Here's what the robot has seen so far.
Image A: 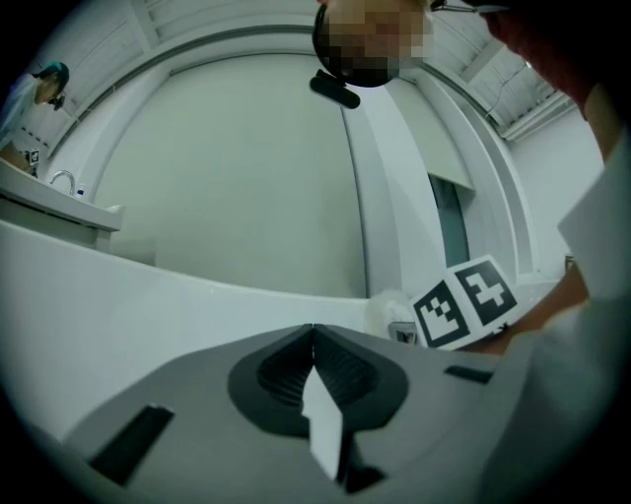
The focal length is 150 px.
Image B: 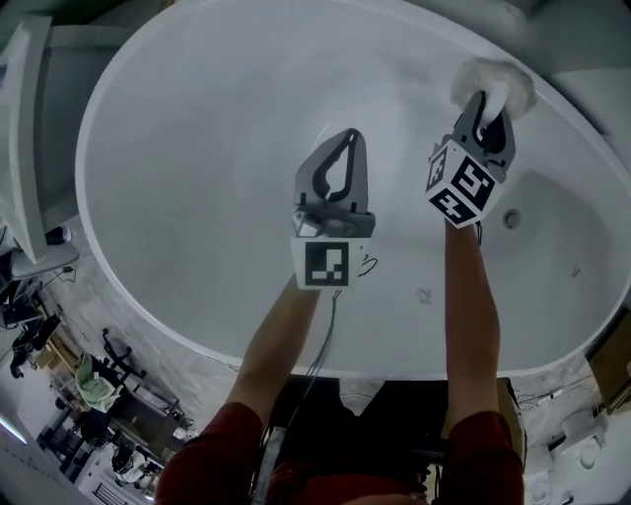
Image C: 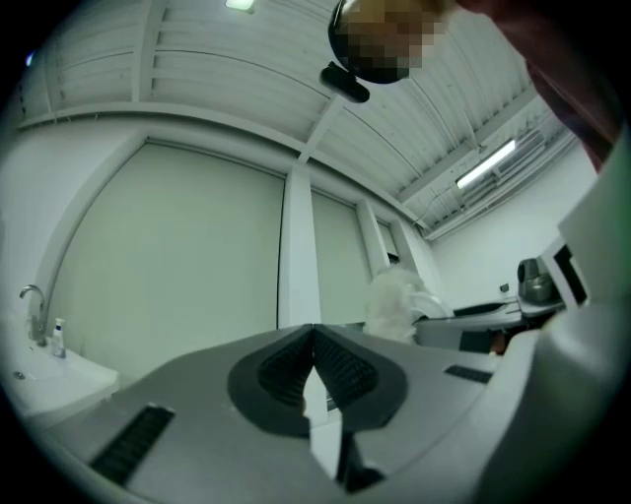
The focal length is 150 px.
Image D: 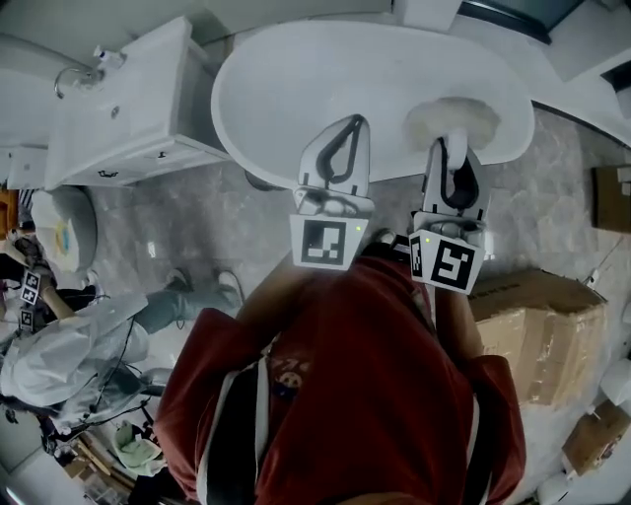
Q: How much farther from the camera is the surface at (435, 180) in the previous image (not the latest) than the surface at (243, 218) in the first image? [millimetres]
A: 1269 mm.
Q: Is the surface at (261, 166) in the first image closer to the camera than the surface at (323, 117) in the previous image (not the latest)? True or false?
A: True.
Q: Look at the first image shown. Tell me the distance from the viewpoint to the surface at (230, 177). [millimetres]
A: About 479 mm.
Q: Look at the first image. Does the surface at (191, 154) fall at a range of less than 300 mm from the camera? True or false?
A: False.
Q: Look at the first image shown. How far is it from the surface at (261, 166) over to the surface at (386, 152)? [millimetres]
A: About 473 mm.
